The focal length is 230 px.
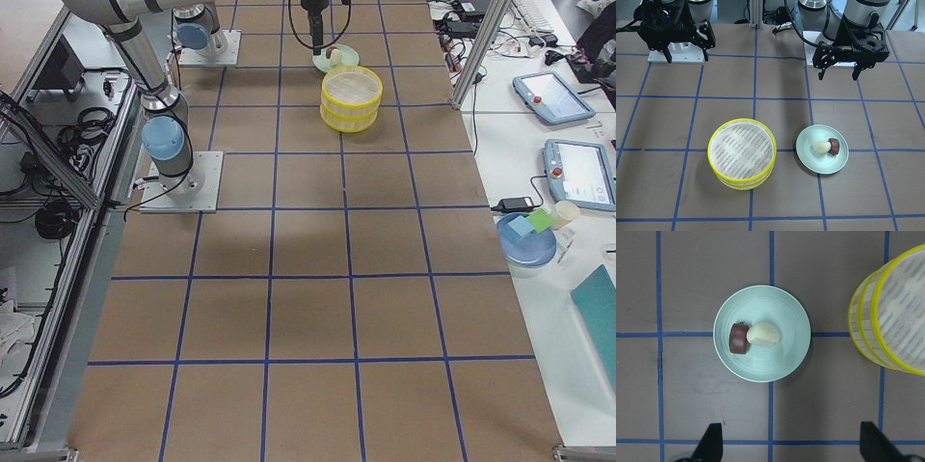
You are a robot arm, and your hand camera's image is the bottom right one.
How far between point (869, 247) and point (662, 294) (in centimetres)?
45.5

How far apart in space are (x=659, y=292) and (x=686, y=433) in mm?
316

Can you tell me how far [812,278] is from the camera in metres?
0.481

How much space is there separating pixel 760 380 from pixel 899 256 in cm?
33.4

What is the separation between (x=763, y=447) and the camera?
19.74 inches

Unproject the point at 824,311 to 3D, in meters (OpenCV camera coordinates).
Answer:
(0.116, -0.076, 0.484)

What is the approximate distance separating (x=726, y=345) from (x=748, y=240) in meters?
0.228

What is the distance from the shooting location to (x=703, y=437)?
0.126 m

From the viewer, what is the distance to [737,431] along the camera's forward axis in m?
0.501

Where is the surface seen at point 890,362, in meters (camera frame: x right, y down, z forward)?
(0.203, 0.026, 0.377)

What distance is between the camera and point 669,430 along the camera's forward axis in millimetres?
503

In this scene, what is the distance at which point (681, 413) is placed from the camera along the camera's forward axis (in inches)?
19.71

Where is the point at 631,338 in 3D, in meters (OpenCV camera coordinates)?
(-0.304, -0.018, 0.494)

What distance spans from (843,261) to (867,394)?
29.3 centimetres

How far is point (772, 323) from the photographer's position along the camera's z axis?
0.485 meters

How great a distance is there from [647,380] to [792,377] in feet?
1.044

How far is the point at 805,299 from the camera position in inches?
19.03

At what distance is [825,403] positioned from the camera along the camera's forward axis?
0.493 metres
